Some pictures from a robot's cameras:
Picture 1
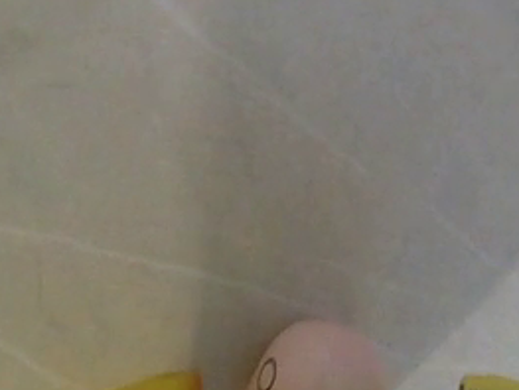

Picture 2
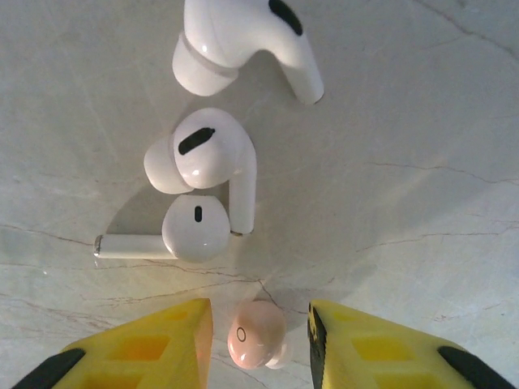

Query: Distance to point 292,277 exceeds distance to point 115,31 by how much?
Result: Around 39 mm
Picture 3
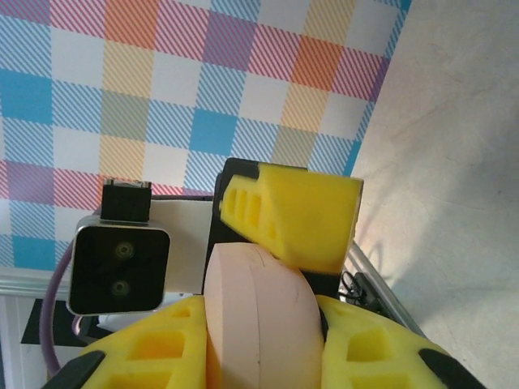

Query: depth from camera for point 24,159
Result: Around 631 mm
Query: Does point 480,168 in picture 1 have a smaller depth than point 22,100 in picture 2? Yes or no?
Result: No
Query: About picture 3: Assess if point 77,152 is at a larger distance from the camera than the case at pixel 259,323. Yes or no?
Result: Yes
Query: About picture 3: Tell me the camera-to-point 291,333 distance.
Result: Around 68 mm
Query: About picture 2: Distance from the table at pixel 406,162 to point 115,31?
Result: Around 75 mm
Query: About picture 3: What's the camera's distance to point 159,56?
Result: Around 585 mm
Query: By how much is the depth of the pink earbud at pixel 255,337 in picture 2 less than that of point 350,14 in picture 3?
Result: 502 mm
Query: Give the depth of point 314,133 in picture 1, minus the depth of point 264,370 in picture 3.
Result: 25 mm
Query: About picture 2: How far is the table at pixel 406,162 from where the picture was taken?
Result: Around 85 mm
